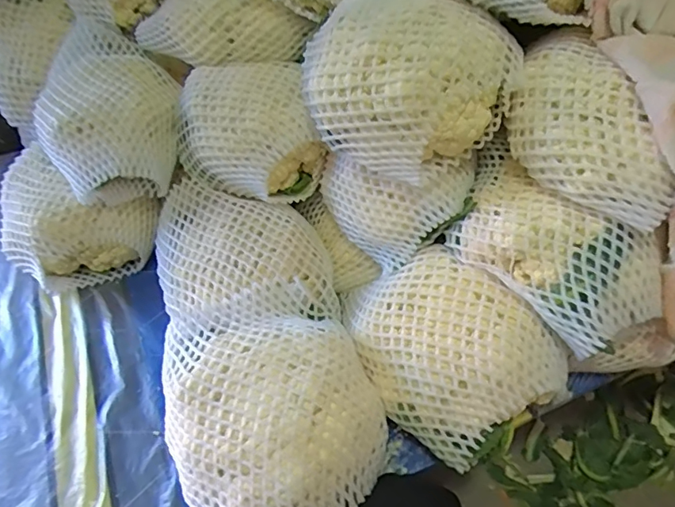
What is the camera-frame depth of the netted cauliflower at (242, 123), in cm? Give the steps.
Opposite edges: (177, 147), (326, 147)
Actual size across the view: about 18.4 cm
Size in the image = 326 - 177 = 149 px
Focal length: about 500 px
Depth = focal length * actual size / size in the image = 500 * 18.4 / 149 = 61.7 cm
